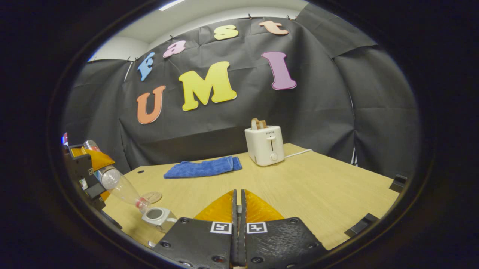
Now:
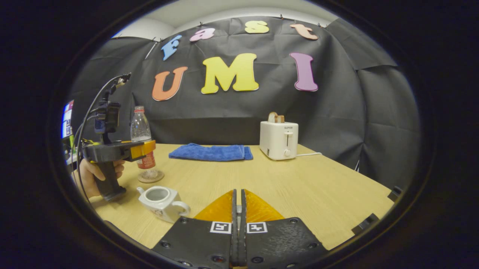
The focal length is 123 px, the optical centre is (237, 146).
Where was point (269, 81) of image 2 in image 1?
[246, 86]
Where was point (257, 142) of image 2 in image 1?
[246, 150]
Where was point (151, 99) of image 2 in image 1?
[137, 123]
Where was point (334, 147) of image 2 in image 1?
[325, 140]
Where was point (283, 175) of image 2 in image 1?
[272, 181]
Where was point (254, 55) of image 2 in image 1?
[227, 62]
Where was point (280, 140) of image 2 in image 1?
[265, 146]
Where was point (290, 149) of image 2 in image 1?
[276, 153]
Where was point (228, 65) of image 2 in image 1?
[203, 78]
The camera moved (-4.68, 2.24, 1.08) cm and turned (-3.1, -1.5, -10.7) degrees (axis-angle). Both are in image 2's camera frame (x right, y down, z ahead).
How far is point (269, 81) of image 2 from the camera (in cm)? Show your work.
In image 1: (246, 86)
Lens distortion: too large to triangulate
Depth by eye ≈ 62.4 cm
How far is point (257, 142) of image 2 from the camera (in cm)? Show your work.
In image 1: (246, 150)
Lens distortion: small
Corrected for the turn = (246, 150) rotated by (3.1, 1.5, 10.7) degrees = (249, 145)
Shift in x = 249 - 257 = -8 px, too small to triangulate
Depth by eye ≈ 74.9 cm
